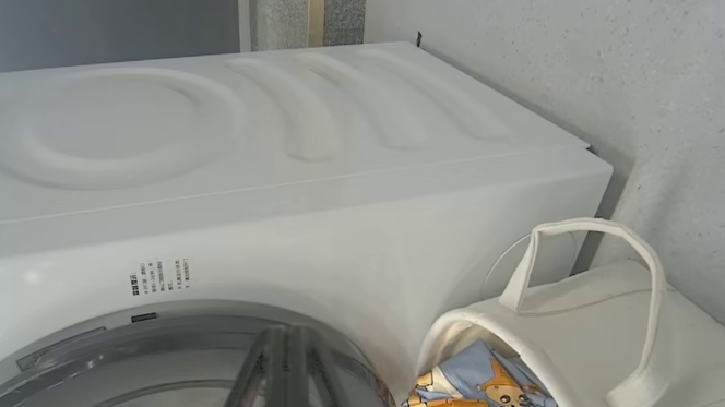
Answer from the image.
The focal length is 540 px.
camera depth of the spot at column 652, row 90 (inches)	14.6
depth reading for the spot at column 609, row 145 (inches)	15.9
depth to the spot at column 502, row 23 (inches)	19.3
